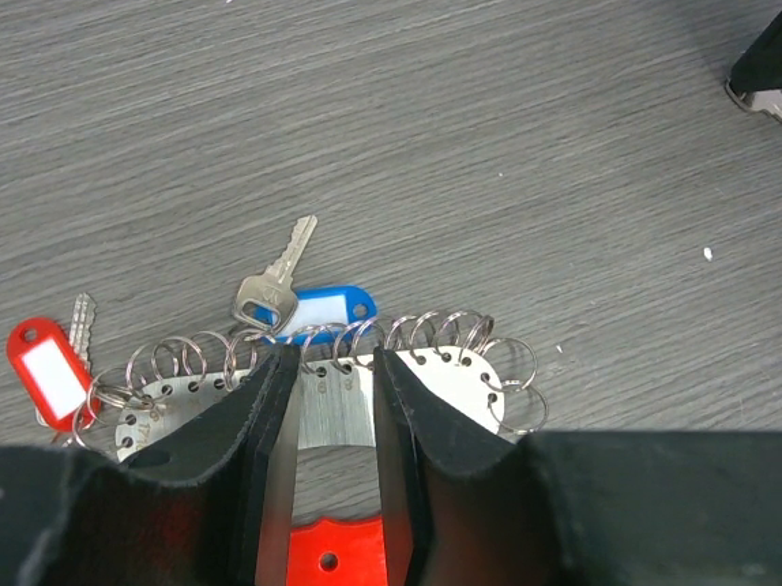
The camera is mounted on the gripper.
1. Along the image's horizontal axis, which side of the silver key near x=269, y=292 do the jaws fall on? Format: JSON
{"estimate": "right"}
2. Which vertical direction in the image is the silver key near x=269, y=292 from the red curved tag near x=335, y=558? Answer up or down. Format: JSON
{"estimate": "up"}
